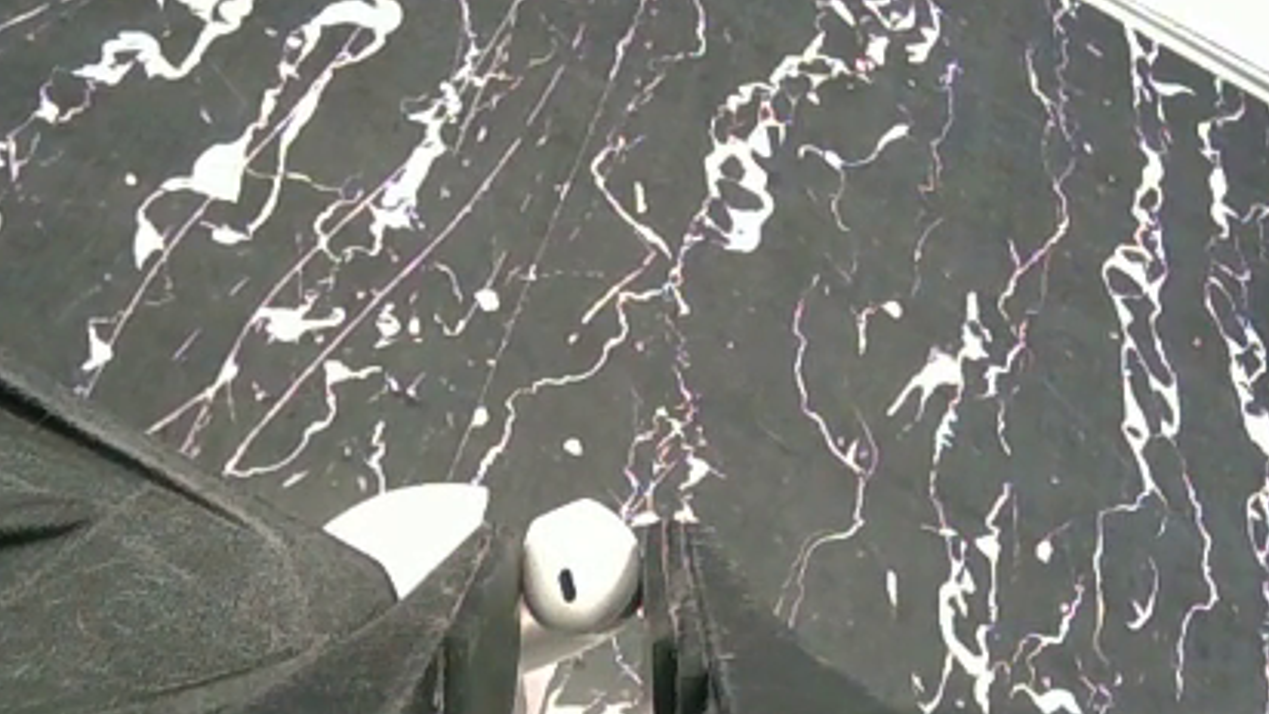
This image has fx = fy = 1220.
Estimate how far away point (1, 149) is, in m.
0.309
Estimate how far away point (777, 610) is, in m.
0.337
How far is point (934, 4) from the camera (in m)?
0.469
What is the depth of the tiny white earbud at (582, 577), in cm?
14.8
